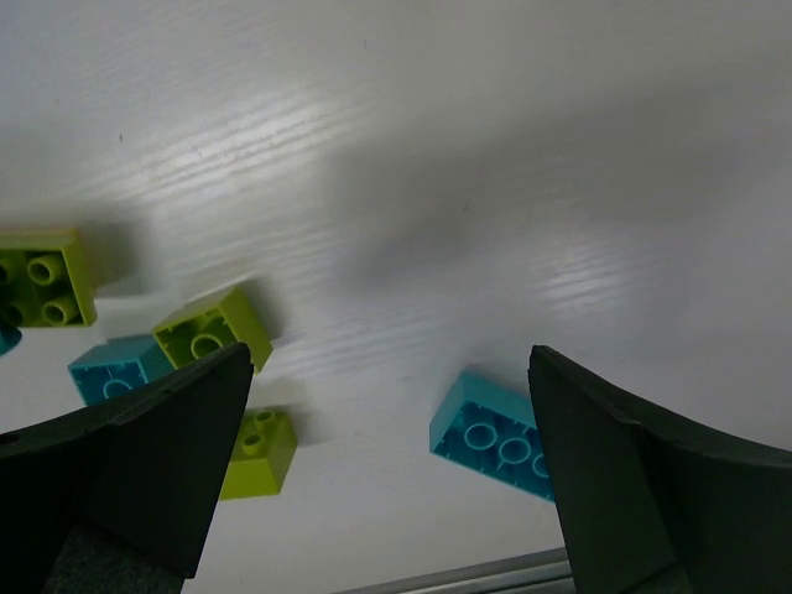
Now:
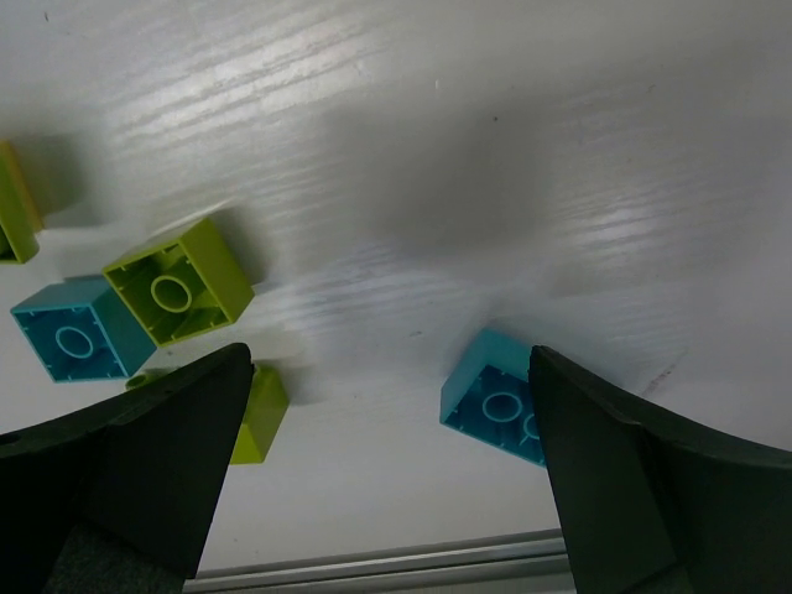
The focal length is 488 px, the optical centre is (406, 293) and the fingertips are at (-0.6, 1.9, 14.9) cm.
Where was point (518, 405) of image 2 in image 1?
[493, 434]
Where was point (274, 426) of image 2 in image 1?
[286, 464]
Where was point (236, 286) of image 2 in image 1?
[259, 341]
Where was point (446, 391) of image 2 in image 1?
[433, 426]
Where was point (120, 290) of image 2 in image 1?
[165, 347]
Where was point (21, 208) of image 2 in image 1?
[88, 282]
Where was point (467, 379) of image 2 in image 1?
[450, 413]
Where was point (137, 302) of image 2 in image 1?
[179, 357]
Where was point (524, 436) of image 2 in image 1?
[500, 461]
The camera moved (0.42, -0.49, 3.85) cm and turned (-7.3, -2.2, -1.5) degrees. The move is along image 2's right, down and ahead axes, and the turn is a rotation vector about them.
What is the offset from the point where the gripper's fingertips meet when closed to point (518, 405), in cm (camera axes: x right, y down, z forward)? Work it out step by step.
Match in image 1: (493, 434)
Lens distortion: small
With the camera's turn undone = (493, 434) rotated by (7.3, 2.2, 1.5) degrees = (507, 372)
Shift in y = 372 - 405 = -33 px
Pixels from centre = 372 - 293 = 79 px
Depth = (focal length * move down - pixels from centre * move ahead) / shift = (488 * (-0.49) - 79 * 3.85) / (-33) = (-239.12 - 304.15) / (-33) = -543.27 / (-33) = 16.5 cm
Right of the camera = (x - centre x) * depth / focal length = (518 - 406) * 16.5 / 488 = 3.8 cm
Down from the camera = (y - centre y) * depth / focal length = (405 - 293) * 16.5 / 488 = 3.8 cm
Offset = (right, down, depth) - fingertips = (3.8, 3.8, 16.5) - (-0.6, 1.9, 14.9) = (4.4, 1.9, 1.6) cm
Between the fingers? no
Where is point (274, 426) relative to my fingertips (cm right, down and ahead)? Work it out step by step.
Match in image 1: (286, 464)
Lens distortion: small
With the camera's turn undone = (286, 464) rotated by (7.3, 2.2, 1.5) degrees = (306, 393)
Shift in y = 393 - 426 = -33 px
Pixels from centre = 393 - 293 = 100 px
Depth = (focal length * move down - pixels from centre * move ahead) / shift = (488 * (-0.49) - 100 * 3.85) / (-33) = (-239.12 - 385) / (-33) = -624.12 / (-33) = 18.9 cm
Right of the camera = (x - centre x) * depth / focal length = (274 - 406) * 18.9 / 488 = -5.1 cm
Down from the camera = (y - centre y) * depth / focal length = (426 - 293) * 18.9 / 488 = 5.2 cm
Offset = (right, down, depth) - fingertips = (-5.1, 5.2, 18.9) - (-0.6, 1.9, 14.9) = (-4.5, 3.3, 4.0) cm
Between the fingers? no
